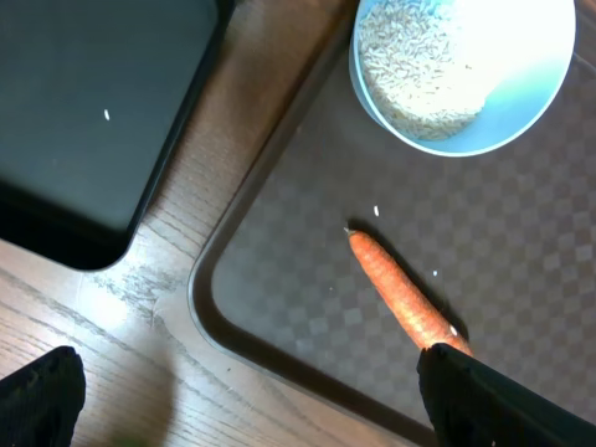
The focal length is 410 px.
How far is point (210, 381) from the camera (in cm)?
29.1
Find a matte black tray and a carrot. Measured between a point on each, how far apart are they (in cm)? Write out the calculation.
Matte black tray: at (509, 224), depth ≈ 27.9 cm
Carrot: at (428, 329), depth ≈ 26.4 cm
Gap in the image plane ≈ 9.4 cm
Depth gap = 27.9 - 26.4 = 1.5 cm
Straight-line distance = sqrt(gap in the image plane^2 + depth gap^2) = sqrt(9.4^2 + 1.5^2) = 9.5 cm
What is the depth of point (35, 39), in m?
0.24
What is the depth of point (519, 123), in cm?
22.4
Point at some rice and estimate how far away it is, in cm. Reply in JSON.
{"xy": [421, 66], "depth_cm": 24.0}
